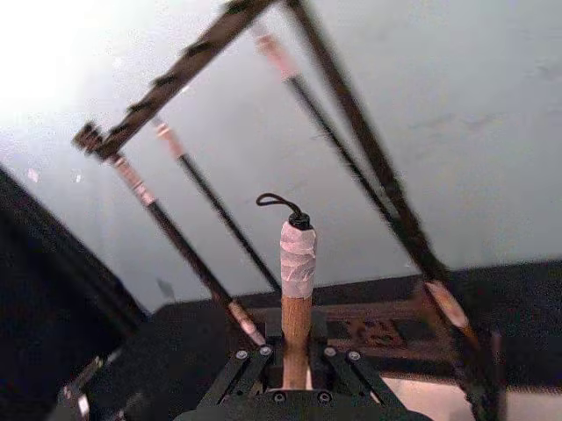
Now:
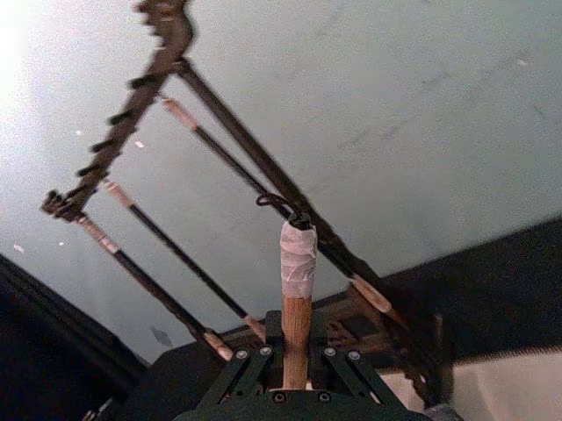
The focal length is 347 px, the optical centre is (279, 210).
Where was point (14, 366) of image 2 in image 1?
[17, 292]
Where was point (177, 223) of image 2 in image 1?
[207, 179]
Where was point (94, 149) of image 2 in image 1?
[155, 83]
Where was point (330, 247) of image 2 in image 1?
[414, 244]
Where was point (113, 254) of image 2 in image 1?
[147, 205]
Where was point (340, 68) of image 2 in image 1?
[442, 36]
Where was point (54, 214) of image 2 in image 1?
[85, 149]
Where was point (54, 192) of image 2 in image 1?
[90, 124]
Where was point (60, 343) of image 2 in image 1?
[63, 277]
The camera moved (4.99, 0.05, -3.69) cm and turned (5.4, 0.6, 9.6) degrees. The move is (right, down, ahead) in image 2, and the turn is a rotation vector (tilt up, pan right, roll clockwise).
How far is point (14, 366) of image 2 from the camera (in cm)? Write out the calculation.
Match in image 1: (17, 292)
Lens distortion: small
Corrected for the turn = (17, 292) rotated by (-5.4, -0.6, -9.6) degrees = (23, 373)
Disparity in x = 23 - 14 = 9 px, too small to triangulate
Estimated depth: about 83.6 cm
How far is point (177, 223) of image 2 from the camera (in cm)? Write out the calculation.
Match in image 1: (207, 179)
Lens distortion: small
Corrected for the turn = (207, 179) rotated by (-5.4, -0.6, -9.6) degrees = (202, 224)
Disparity in x = 202 - 177 = 25 px
Pixels from centre = 202 - 279 = -77 px
Depth = (focal length * move right - pixels from centre * move ahead) / disparity = (347 * 4.99 - (-77) * (-3.69)) / 25 = (1731.53 - 284.13) / 25 = 1447.4 / 25 = 57.9 cm
